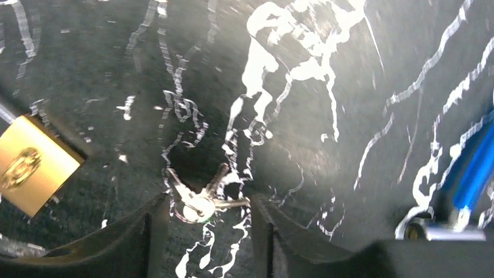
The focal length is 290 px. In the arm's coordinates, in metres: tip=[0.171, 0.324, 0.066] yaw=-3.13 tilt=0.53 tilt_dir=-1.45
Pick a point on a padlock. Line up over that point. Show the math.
Padlock: pixel (27, 171)
Where the gripper would land: (215, 166)
Offset right in the image ≈ -0.119 m
Offset up in the image ≈ 0.002 m
Image right, in the arm's axes = (cos(yaw), sin(yaw)) = (cos(-3.13), sin(-3.13)) = (-1.000, -0.012)
Image up, in the arm's axes = (-sin(yaw), cos(yaw)) = (0.012, -1.000)
Move = offset right * image right + offset up * image up = -0.119 * (-1.000, -0.012) + 0.002 * (0.012, -1.000) = (0.119, -0.001) m
Target = tip + move = (0.171, 0.324) + (0.119, -0.001) = (0.290, 0.323) m
Length of the move = sqrt(0.119^2 + (-0.001)^2) = 0.119 m
Lined up already (within 0.02 m)? 0.119 >= 0.02, so no
